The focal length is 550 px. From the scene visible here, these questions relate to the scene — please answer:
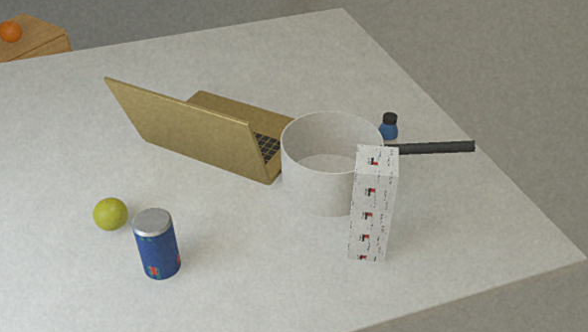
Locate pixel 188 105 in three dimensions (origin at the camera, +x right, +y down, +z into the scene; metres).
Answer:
(-0.194, -0.111, 1.005)

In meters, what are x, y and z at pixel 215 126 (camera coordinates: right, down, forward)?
(-0.147, -0.074, 1.024)

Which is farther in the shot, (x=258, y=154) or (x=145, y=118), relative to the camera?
(x=145, y=118)

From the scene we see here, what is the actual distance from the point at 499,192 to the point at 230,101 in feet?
2.153

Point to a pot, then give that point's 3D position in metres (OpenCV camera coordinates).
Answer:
[335, 153], at (0.092, -0.027, 1.211)

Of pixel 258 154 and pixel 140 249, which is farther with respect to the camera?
pixel 258 154

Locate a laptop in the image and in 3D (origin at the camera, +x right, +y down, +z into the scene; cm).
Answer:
(208, 129), at (-16.4, -7.0, 104.8)

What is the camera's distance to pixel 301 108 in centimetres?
135.5

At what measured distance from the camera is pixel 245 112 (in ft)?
4.334

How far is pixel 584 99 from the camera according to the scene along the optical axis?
2515mm

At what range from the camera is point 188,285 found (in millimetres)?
944

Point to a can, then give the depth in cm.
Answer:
[156, 243], 88.7 cm

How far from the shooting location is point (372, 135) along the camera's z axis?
1117 mm

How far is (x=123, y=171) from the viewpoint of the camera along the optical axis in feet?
3.852

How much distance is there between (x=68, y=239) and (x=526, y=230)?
34.24 inches

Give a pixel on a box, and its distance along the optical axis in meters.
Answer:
[372,202], 0.894 meters

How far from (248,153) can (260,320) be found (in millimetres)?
324

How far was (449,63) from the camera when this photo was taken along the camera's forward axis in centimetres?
276.5

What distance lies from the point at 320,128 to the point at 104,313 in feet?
1.849

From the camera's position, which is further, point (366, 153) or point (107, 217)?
point (107, 217)

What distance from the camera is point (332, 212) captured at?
1062 mm
